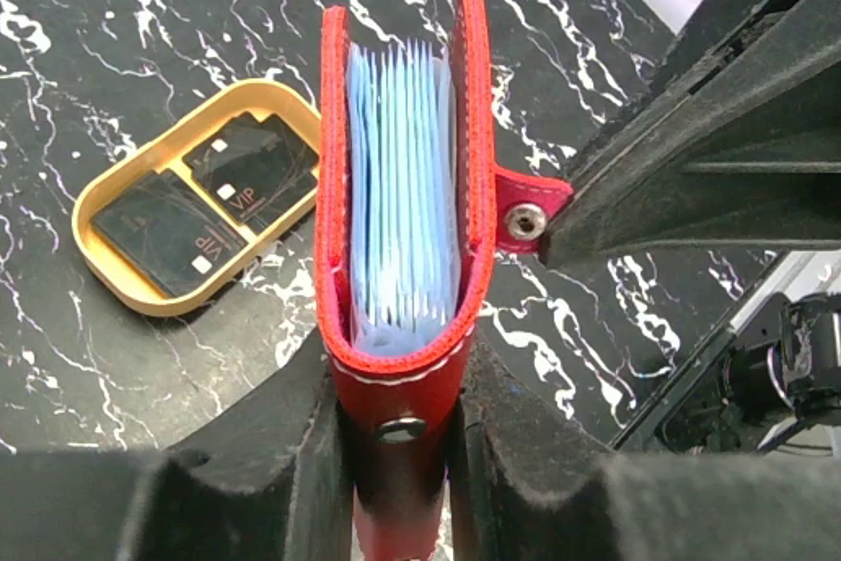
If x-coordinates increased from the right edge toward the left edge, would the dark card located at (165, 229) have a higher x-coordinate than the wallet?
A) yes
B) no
A) yes
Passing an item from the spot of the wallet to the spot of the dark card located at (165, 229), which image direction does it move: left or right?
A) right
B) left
B) left
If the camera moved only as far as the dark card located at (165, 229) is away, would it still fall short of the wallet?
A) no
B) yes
A) no
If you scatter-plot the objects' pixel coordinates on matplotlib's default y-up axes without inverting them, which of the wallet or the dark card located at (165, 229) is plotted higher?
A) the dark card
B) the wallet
B) the wallet
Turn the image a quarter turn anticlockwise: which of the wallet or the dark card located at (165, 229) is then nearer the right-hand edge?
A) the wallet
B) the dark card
A) the wallet
